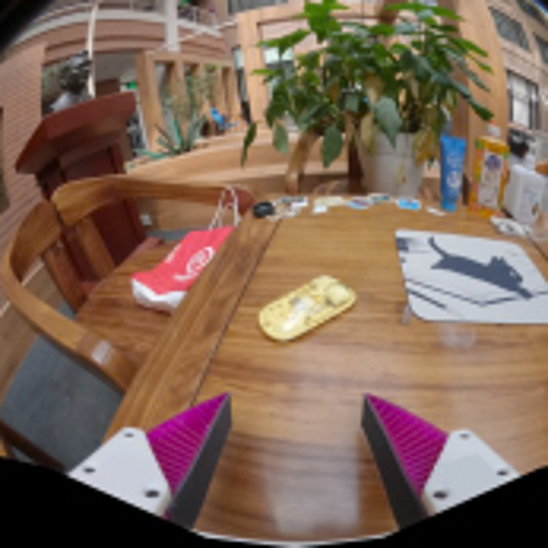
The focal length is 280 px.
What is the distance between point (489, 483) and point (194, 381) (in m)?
0.25

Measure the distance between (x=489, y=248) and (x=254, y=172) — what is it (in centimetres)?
152.4

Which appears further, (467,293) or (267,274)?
(267,274)

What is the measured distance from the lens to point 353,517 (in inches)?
4.91

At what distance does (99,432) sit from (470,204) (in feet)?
4.50

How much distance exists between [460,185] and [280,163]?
1.58 meters

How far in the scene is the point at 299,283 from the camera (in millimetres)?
348

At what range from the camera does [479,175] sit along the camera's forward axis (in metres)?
0.42

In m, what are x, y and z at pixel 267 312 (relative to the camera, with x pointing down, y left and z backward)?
(0.041, 0.007, -0.299)

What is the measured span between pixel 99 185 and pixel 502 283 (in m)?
1.10

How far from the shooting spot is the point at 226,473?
168mm

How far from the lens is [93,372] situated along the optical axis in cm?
34.1

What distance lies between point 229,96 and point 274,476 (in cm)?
742.0

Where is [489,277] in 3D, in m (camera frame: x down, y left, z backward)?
(-0.003, -0.298, -0.300)

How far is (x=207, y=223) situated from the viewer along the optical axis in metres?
1.91

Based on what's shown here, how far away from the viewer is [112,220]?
4.680 feet

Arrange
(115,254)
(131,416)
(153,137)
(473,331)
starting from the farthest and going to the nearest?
(153,137) > (115,254) > (473,331) > (131,416)

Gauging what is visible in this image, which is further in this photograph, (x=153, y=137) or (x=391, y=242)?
(x=153, y=137)

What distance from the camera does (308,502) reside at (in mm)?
142

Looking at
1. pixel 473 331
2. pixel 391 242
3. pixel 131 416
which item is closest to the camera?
pixel 131 416

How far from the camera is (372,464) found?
158 mm

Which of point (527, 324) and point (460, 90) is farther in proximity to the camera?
point (460, 90)

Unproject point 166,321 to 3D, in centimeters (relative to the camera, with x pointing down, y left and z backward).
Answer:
(10.2, 24.2, -58.1)
